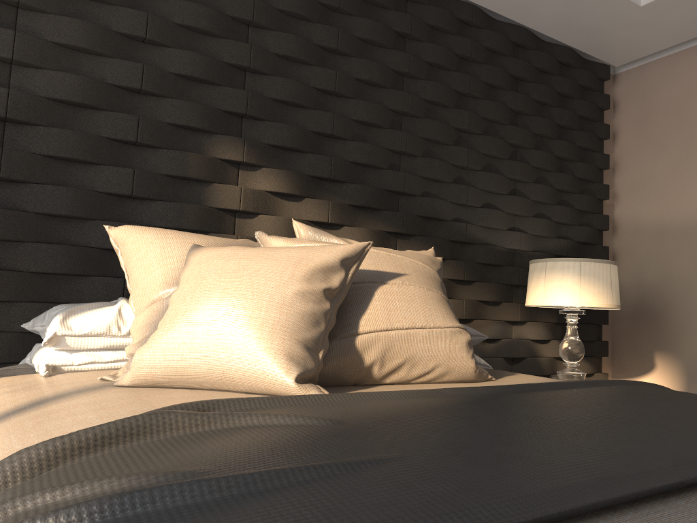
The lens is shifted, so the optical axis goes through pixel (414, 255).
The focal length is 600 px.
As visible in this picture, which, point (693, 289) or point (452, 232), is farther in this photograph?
point (693, 289)

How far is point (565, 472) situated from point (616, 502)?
0.25 feet

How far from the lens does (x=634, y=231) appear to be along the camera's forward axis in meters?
3.85

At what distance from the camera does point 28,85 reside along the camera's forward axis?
2034mm

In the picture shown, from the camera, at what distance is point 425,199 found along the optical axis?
2.97 metres

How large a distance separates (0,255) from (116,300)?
0.41 metres

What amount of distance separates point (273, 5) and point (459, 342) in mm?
1758

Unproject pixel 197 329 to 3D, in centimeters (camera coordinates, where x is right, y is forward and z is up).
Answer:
(-47, 131, -16)

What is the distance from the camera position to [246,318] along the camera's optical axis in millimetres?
1306

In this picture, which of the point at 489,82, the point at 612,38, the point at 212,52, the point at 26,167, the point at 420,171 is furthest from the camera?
the point at 612,38

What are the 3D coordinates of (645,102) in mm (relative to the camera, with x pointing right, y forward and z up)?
(1497, 3874, 990)

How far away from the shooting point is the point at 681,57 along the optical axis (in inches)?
145

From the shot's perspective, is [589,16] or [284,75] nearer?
[284,75]

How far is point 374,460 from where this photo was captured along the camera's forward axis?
2.39ft

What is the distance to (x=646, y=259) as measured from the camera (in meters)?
3.76

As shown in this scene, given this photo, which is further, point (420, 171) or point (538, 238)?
point (538, 238)

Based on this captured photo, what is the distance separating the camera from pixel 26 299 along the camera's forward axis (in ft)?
6.51

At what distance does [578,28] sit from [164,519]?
351 centimetres

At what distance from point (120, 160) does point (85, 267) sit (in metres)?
0.41

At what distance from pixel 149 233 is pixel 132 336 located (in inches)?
12.8

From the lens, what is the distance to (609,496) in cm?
67

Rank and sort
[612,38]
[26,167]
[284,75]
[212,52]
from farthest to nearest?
[612,38] → [284,75] → [212,52] → [26,167]

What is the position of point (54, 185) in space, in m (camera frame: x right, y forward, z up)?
(-1.24, 2.06, 0.24)
